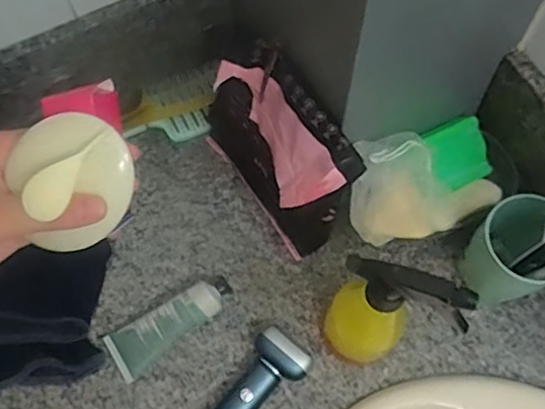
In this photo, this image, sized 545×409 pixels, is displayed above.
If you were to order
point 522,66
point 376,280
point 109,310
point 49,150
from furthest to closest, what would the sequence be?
1. point 109,310
2. point 522,66
3. point 376,280
4. point 49,150

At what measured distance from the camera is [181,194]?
0.656m

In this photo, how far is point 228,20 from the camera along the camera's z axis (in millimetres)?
649

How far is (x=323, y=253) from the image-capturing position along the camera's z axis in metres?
0.630

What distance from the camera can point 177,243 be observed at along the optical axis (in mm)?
635

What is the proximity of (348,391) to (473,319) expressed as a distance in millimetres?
150

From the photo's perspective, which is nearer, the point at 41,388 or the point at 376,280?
the point at 376,280

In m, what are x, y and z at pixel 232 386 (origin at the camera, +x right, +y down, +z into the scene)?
(-0.039, 0.178, 0.568)

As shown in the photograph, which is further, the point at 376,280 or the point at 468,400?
the point at 468,400

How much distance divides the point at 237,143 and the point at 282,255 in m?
0.131

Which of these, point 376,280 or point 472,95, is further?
point 472,95

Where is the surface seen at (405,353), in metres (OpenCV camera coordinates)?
(0.135, 0.151, 0.589)

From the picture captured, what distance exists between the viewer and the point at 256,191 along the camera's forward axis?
64.0 centimetres

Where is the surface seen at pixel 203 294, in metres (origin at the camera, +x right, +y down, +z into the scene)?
(-0.069, 0.090, 0.582)

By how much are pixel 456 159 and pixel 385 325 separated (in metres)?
0.196

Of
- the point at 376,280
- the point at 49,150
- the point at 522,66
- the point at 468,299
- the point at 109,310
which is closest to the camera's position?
the point at 49,150

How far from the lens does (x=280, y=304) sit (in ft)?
1.992

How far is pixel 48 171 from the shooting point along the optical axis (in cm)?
29.8

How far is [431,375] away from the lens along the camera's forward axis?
22.83 inches

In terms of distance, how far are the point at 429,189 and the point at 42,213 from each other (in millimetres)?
379

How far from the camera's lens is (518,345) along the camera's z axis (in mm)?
593

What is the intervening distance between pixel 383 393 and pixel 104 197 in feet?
1.205

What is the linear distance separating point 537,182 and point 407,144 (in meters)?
0.150
